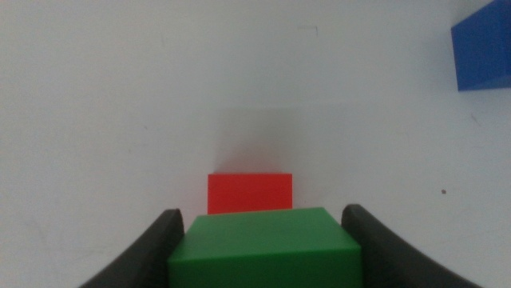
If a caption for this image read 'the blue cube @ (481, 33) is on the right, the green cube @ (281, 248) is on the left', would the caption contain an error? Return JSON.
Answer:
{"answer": "no"}
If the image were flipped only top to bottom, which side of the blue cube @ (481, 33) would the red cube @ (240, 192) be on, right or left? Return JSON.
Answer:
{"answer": "left"}
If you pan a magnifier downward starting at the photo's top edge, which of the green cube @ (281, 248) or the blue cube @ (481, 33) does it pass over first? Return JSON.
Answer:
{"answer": "the blue cube"}
